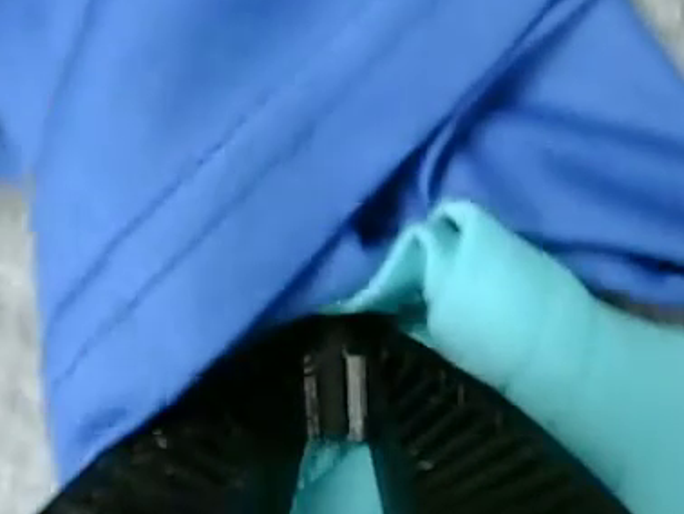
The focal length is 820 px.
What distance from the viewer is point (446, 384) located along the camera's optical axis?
0.108 metres

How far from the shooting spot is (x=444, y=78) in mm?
105

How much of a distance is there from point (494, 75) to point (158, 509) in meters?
0.066

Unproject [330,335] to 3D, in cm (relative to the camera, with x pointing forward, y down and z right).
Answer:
(12.0, 1.1, -0.2)

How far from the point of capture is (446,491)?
0.091m

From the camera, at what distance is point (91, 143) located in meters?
0.105

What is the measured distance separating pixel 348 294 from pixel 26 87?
5.2cm

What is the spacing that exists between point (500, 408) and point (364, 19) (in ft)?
0.171

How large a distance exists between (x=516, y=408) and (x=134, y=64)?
0.210ft

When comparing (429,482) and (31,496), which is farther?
(31,496)

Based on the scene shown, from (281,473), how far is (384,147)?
0.043m

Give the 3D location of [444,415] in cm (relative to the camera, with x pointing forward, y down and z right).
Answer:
(10.3, 1.9, 1.3)

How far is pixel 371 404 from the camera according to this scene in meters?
0.113

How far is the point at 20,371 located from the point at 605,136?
9.4cm

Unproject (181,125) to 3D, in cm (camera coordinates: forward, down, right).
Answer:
(10.4, -1.7, -2.0)

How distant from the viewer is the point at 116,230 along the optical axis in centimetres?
10.6

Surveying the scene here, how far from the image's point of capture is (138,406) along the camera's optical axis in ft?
0.349

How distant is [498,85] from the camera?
0.354 ft

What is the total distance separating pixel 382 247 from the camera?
0.367 feet
